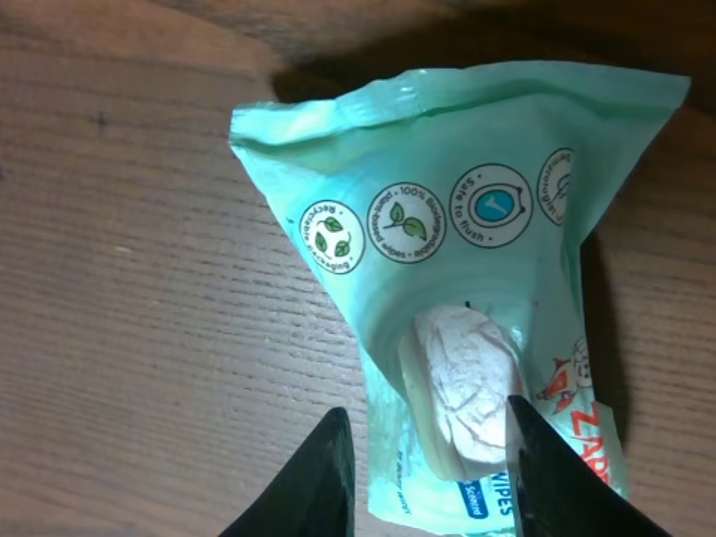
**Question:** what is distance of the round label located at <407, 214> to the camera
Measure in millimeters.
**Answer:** 88 millimeters

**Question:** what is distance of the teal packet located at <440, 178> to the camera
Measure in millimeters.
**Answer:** 85 millimeters

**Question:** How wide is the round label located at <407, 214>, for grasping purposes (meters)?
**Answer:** 0.014 meters

